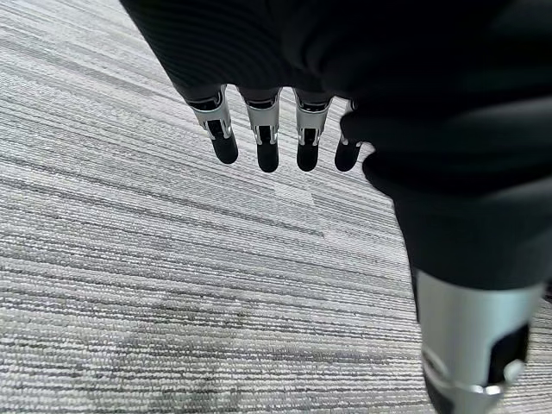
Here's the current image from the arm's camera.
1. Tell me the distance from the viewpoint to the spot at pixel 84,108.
0.346 metres
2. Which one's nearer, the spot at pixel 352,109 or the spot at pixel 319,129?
the spot at pixel 352,109
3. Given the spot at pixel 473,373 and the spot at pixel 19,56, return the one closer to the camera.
the spot at pixel 473,373
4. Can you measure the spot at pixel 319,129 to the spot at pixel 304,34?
0.102 metres
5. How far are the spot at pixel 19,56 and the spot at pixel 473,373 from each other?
0.577 metres
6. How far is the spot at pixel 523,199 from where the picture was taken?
0.051 metres
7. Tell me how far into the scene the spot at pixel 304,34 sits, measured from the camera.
0.059 metres
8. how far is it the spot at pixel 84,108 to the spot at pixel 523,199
0.444 metres
